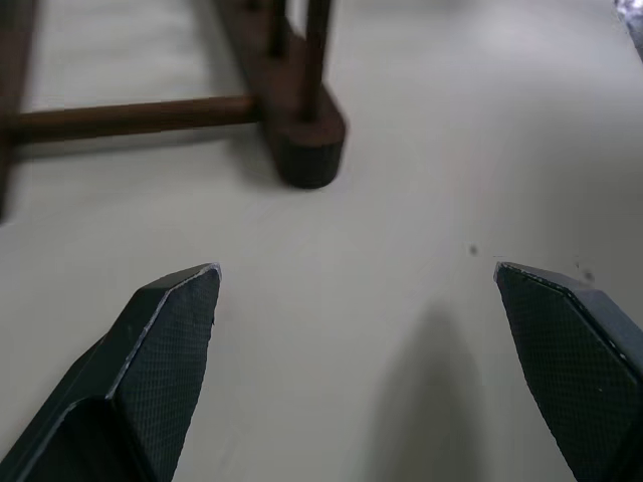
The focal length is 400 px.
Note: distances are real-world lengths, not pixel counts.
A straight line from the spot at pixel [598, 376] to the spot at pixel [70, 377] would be 9 centimetres long.
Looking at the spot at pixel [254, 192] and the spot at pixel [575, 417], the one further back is the spot at pixel [254, 192].
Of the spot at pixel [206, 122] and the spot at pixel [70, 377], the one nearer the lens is the spot at pixel [70, 377].
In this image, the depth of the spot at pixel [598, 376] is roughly 6 centimetres.
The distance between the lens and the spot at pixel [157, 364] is 7 centimetres.
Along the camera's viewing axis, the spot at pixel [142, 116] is 14 centimetres out.
